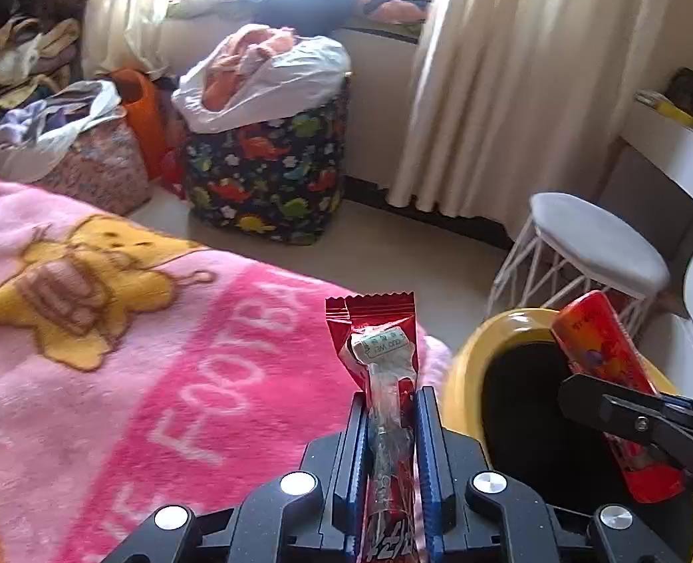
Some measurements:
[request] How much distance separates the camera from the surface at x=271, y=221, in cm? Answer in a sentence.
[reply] The surface at x=271, y=221 has a depth from the camera of 120.8 centimeters.
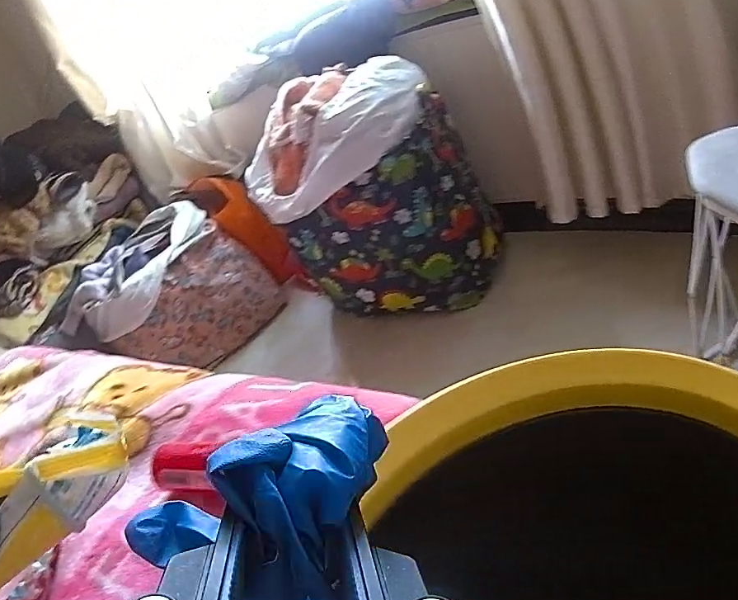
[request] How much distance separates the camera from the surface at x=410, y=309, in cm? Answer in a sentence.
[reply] The surface at x=410, y=309 has a depth from the camera of 133.9 centimeters.
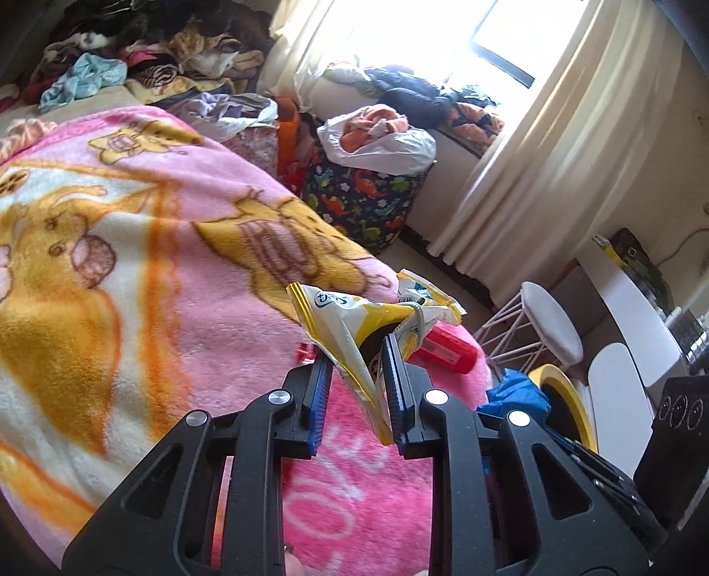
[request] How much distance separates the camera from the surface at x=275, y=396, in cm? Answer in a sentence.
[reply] The surface at x=275, y=396 has a depth from the camera of 7.7 centimeters.
